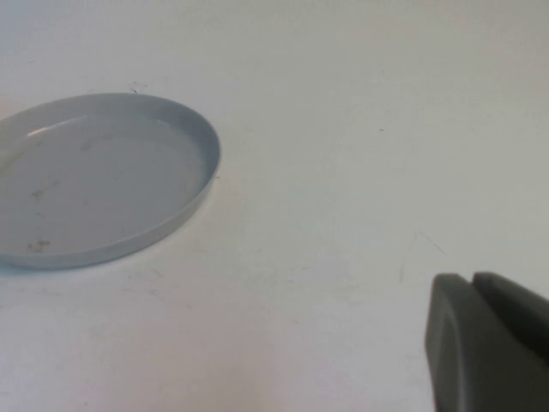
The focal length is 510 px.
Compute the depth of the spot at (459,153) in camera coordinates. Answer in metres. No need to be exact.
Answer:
0.40 m
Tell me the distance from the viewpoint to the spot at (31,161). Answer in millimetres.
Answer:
383 mm
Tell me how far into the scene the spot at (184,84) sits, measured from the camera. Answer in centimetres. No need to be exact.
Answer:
48 cm
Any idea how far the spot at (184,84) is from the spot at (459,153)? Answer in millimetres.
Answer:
249 mm
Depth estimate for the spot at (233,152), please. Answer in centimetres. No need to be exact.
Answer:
40 cm
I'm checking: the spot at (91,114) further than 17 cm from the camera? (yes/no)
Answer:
yes
